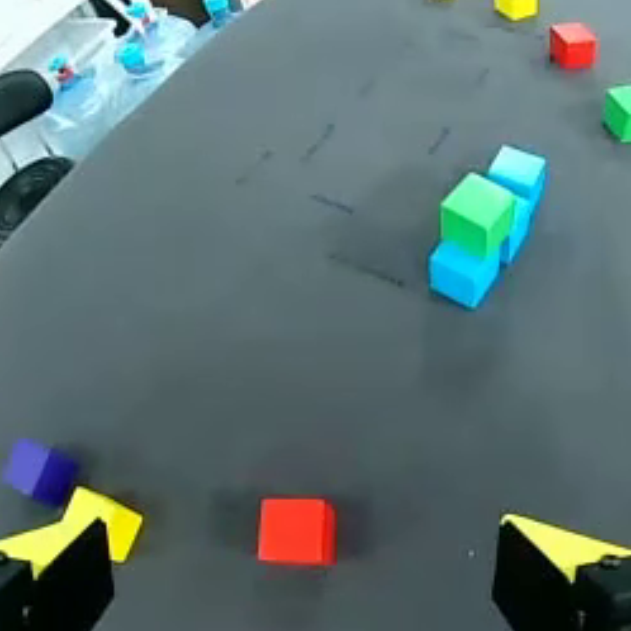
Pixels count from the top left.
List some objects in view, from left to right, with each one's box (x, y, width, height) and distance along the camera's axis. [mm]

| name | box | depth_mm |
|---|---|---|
| purple cube | [3, 438, 76, 69] | 276 |
| yellow cube | [61, 487, 81, 76] | 267 |
| red cube | [258, 499, 77, 66] | 231 |
| blue cube | [428, 241, 74, 68] | 281 |
| green cube | [441, 172, 76, 86] | 255 |
| blue cube | [487, 147, 60, 58] | 297 |
| red cube | [550, 23, 48, 48] | 357 |

